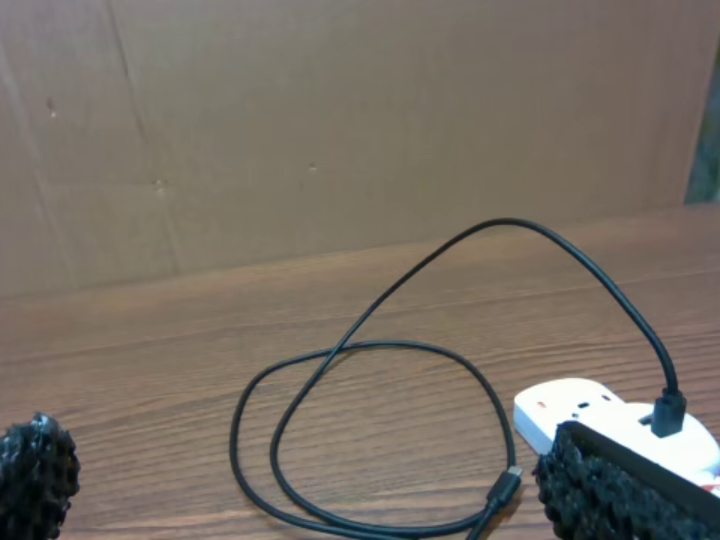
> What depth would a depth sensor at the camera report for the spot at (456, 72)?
~56.8 cm.
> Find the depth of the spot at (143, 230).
~59.9 cm.
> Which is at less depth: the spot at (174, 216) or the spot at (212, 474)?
The spot at (212, 474).
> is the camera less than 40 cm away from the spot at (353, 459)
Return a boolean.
True
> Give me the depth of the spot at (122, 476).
~32.7 cm.
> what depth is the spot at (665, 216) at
~63.9 cm.
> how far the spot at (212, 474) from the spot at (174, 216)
~36.8 cm.
